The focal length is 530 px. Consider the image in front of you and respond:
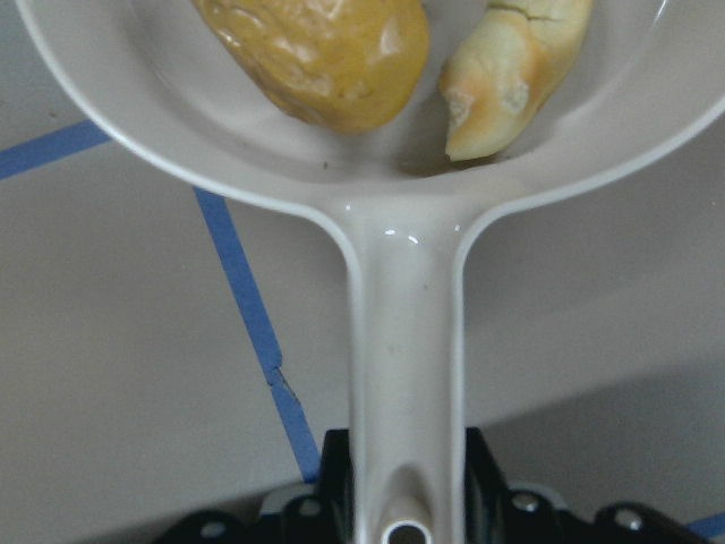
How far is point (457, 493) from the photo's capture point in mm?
136

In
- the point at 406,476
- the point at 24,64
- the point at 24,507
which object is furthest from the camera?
the point at 24,507

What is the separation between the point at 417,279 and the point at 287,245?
0.082 meters

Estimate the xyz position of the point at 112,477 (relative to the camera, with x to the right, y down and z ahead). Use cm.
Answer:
(-10.7, 8.7, 22.3)

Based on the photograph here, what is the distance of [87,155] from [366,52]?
0.121 metres

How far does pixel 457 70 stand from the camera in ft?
0.531

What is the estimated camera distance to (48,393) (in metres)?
0.217

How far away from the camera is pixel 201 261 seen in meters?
0.208

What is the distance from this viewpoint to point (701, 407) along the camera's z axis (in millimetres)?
215

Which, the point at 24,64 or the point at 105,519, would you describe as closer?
the point at 24,64

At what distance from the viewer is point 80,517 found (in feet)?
0.741

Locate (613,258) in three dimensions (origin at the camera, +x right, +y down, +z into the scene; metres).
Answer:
(0.098, -0.006, 0.206)

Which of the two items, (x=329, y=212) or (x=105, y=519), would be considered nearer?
(x=329, y=212)

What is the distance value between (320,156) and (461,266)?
70 mm

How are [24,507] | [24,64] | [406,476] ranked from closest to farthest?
[406,476] < [24,64] < [24,507]

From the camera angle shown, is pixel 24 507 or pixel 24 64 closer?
pixel 24 64

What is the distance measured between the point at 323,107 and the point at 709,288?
16.7cm

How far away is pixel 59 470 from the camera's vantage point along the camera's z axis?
0.223 m

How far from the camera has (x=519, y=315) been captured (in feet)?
0.690

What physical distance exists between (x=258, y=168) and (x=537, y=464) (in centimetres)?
16.4

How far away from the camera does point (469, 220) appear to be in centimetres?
14.0

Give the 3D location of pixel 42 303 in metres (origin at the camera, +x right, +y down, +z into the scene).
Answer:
(-0.129, 0.012, 0.211)

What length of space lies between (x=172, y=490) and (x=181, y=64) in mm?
170
